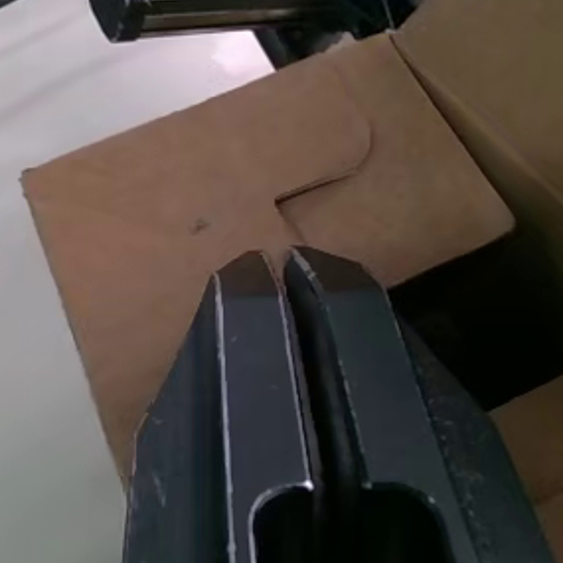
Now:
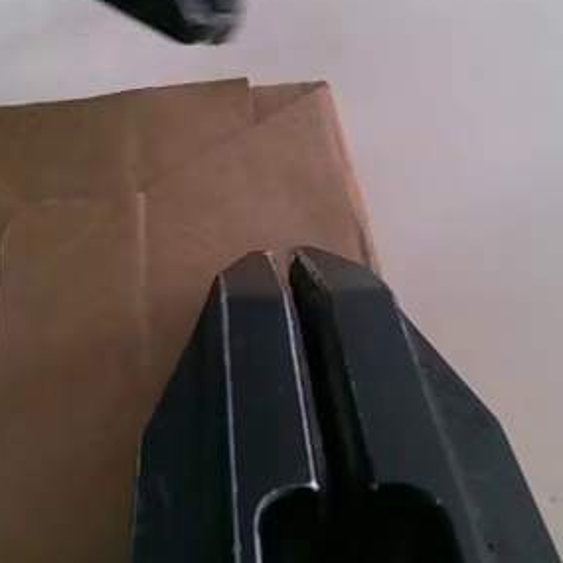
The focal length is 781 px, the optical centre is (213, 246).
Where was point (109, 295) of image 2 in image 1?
hidden
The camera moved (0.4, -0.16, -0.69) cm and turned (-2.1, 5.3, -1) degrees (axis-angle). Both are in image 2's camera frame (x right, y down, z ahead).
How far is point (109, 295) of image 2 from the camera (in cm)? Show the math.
In image 1: hidden, so can't triangulate
Depth: about 10.9 cm
